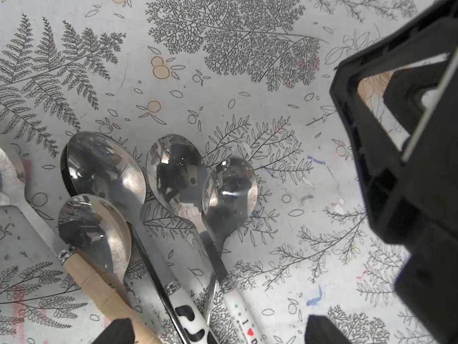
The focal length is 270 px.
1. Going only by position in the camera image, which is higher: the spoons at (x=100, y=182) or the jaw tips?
the spoons at (x=100, y=182)
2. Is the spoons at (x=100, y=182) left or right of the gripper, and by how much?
left by 6.6 cm
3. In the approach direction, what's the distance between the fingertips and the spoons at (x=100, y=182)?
7.2 cm
